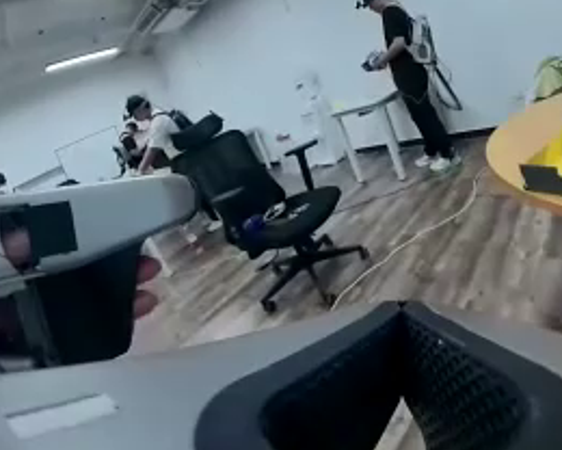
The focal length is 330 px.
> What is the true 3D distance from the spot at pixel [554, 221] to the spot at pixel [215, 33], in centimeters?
approx. 555.7 cm
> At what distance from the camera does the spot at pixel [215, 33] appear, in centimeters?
approx. 505.6 cm
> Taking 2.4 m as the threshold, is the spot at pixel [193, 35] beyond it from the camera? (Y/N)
Y
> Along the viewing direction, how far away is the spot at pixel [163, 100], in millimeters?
approx. 6625 mm
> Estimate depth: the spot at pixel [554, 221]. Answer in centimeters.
approx. 129.1 cm
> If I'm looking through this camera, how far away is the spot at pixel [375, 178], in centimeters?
approx. 304.9 cm
